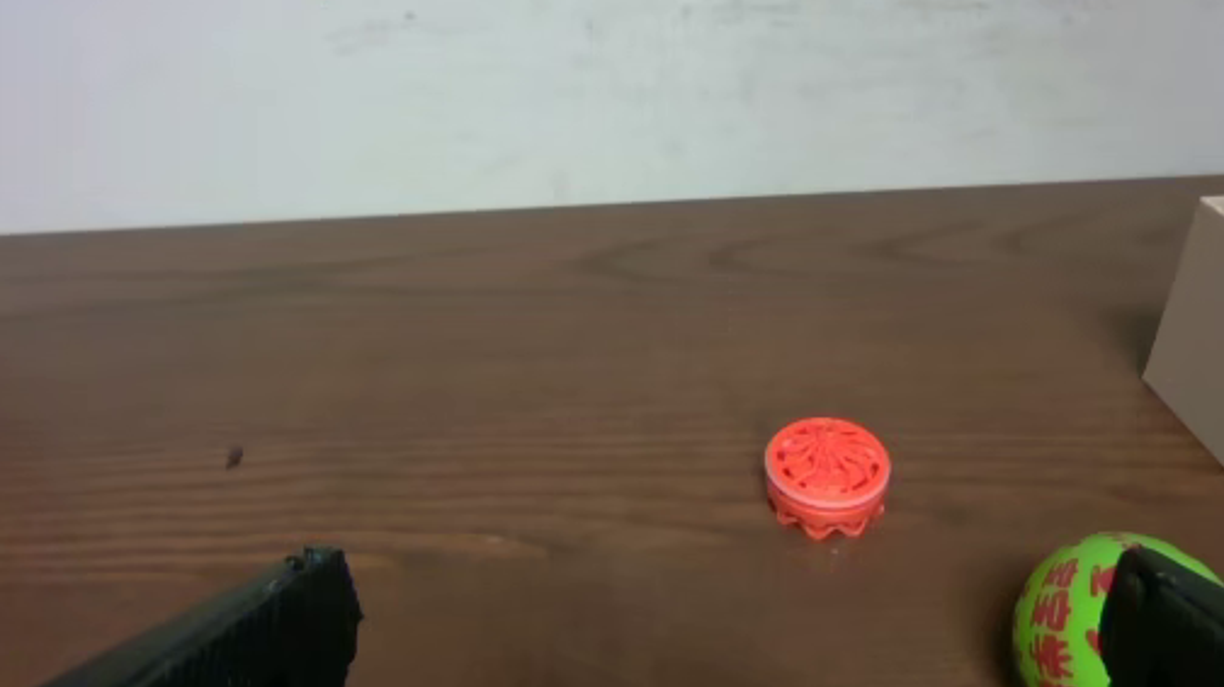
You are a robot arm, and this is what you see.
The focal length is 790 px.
Question: For the green ball to be kept by the crop, which half of the frame should be trimmed off, left or right?
A: left
B: right
Answer: A

Question: Which edge of the image, left or right, should be trimmed inward to remove the orange disc while keeping the green ball?
A: right
B: left
Answer: B

Question: Suppose a half-photo thumbnail must include the orange disc. Which half, right or left, should it show?
A: right
B: left
Answer: A

